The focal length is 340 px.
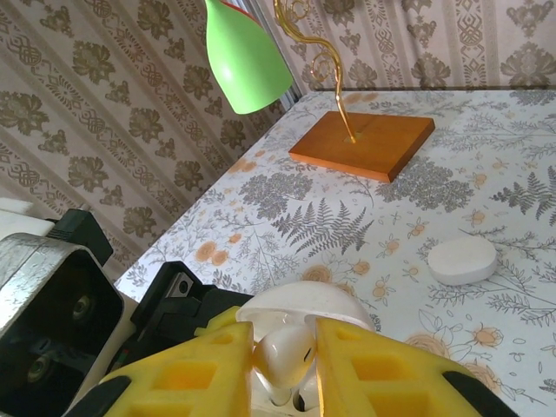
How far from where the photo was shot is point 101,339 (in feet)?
0.36

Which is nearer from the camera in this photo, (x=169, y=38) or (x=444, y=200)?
(x=444, y=200)

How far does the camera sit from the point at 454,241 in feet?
1.08

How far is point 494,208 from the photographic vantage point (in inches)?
14.26

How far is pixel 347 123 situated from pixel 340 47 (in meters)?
0.22

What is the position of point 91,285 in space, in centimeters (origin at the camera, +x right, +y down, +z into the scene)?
(-5.7, 2.3, 10.1)

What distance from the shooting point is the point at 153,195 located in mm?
707

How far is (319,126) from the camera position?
61.9 centimetres

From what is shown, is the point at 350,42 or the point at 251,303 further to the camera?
the point at 350,42

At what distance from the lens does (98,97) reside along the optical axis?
602 millimetres

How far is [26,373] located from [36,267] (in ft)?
0.09

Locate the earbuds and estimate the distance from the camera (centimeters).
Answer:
(283, 356), 8.5 centimeters

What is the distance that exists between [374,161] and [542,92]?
0.766 feet

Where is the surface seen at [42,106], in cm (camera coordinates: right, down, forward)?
(-39.5, -16.9, 55.5)

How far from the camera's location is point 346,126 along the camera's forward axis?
22.75 inches

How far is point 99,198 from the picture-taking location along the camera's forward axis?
0.64m

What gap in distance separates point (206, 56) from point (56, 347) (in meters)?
0.72

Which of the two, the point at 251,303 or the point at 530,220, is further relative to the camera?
the point at 530,220
